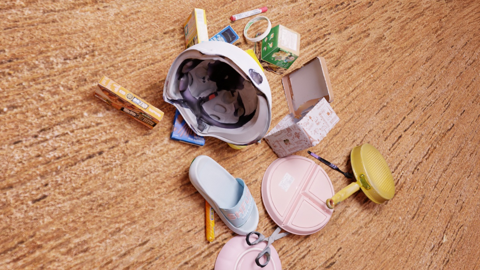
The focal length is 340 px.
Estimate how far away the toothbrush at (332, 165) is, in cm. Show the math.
Edges: (307, 152), (353, 177)
True size across the view: about 16.4 cm
Size in pixels = sqrt((353 - 307)^2 + (177 - 152)^2) = 52 px
Distance from the camera = focal length * true size / size in pixels = 340 * 16.4 / 52 = 107.2 cm
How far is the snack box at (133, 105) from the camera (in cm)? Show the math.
Edges: (97, 84), (159, 122)
True size across the view: about 16.6 cm
Size in pixels = sqrt((159 - 97)^2 + (122 - 84)^2) = 73 px
Distance from the camera = focal length * true size / size in pixels = 340 * 16.6 / 73 = 77.3 cm
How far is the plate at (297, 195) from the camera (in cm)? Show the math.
Edges: (297, 155), (297, 234)
True size across the view: about 22.2 cm
Size in pixels = 234 - 155 = 79 px
Distance from the camera = focal length * true size / size in pixels = 340 * 22.2 / 79 = 95.5 cm
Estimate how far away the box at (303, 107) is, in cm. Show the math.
Edges: (323, 57), (280, 157)
True size across the view: about 30.5 cm
Size in pixels = sqrt((323 - 280)^2 + (157 - 57)^2) = 109 px
Distance from the camera = focal length * true size / size in pixels = 340 * 30.5 / 109 = 95.1 cm
